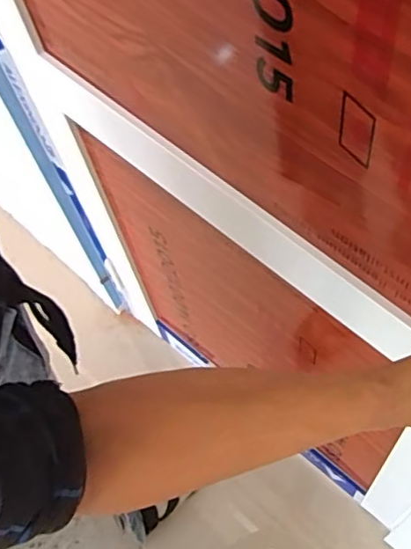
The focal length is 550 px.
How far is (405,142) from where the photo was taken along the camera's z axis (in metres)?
0.411

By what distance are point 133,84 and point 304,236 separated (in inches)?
9.89

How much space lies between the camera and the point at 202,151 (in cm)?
66.3

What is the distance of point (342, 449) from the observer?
3.259ft

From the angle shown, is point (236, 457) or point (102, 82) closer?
point (236, 457)

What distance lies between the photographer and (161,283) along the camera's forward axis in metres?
1.143

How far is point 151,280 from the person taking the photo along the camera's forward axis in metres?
1.169

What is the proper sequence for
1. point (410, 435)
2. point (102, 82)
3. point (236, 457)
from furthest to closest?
1. point (410, 435)
2. point (102, 82)
3. point (236, 457)

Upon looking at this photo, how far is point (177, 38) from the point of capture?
22.24 inches

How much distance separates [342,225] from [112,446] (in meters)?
0.308

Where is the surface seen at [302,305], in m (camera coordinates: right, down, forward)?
(0.133, 0.045, 0.732)

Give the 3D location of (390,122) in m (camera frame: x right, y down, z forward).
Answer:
(0.138, -0.108, 0.411)

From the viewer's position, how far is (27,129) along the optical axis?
1015mm

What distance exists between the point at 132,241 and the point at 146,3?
555 millimetres

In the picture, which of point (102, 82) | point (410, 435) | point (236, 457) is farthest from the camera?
point (410, 435)

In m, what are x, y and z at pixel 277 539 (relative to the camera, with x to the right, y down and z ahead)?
(0.310, 1.169, 2.238)

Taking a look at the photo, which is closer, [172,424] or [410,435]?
[172,424]

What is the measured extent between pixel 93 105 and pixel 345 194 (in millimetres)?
539

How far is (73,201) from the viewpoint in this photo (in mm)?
1130

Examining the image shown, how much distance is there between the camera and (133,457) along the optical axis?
0.347 meters

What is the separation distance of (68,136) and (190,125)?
42.3 centimetres

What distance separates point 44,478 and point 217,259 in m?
0.575
